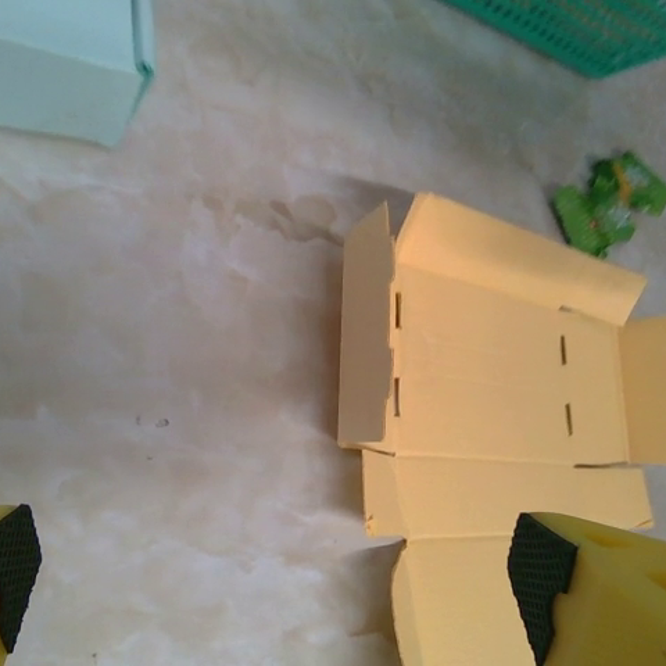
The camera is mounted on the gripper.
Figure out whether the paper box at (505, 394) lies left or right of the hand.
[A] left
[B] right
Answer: B
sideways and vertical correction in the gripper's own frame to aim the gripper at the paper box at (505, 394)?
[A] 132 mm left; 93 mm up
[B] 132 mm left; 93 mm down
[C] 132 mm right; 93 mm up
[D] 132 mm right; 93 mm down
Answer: D
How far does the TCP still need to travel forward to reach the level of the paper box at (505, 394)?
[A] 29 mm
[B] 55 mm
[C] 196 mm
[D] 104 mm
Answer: C
